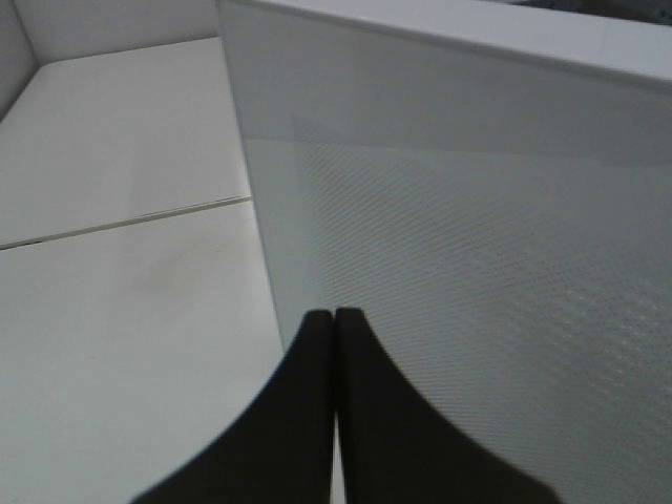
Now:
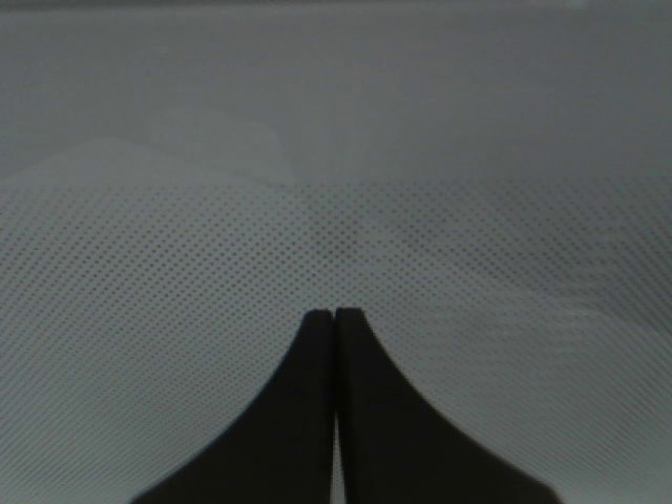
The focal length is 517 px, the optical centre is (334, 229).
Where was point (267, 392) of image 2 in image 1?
on the gripper
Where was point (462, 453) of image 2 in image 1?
on the gripper
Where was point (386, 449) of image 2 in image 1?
on the gripper
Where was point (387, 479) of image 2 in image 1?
on the gripper
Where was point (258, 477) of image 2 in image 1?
on the gripper
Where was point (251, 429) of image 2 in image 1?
on the gripper
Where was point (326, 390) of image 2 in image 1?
on the gripper
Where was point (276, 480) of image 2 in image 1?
on the gripper
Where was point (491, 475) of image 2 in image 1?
on the gripper
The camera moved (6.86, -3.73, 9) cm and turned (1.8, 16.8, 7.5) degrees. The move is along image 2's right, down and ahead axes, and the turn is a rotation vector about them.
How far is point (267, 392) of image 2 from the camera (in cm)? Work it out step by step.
Same point in image 1: it moves with the camera, so can't triangulate
Depth ≈ 8.4 cm
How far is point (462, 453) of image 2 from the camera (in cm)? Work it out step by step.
Same point in image 1: it moves with the camera, so can't triangulate
Depth ≈ 6.6 cm
